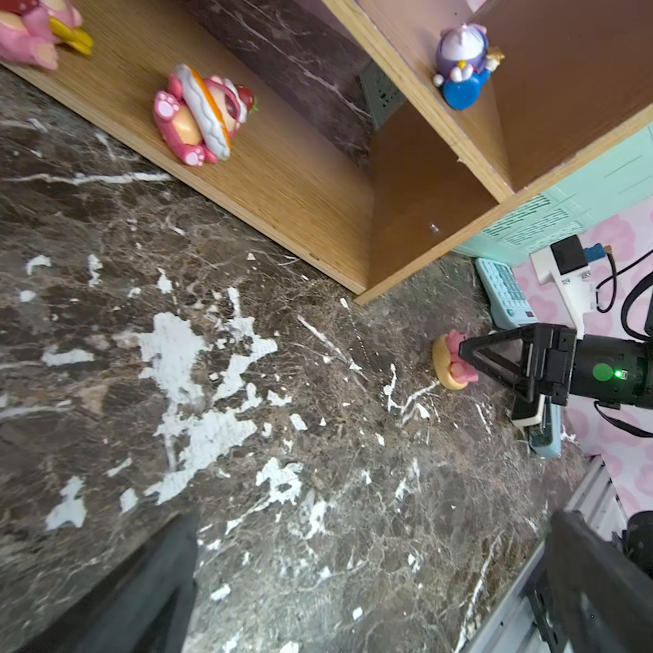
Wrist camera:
| viewer distance to the pink toy at column 203, row 110 | 22.9 centimetres |
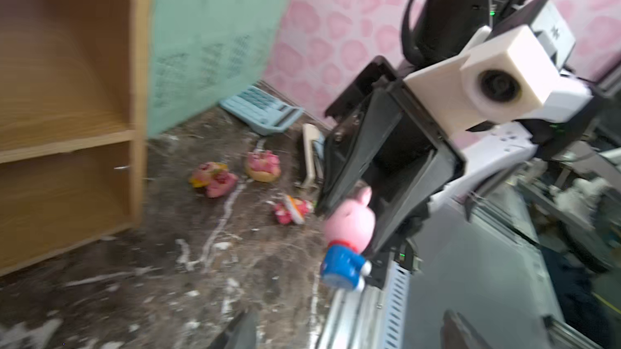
| viewer distance to the pink-hooded figurine at column 349, row 227 | 14.3 centimetres |
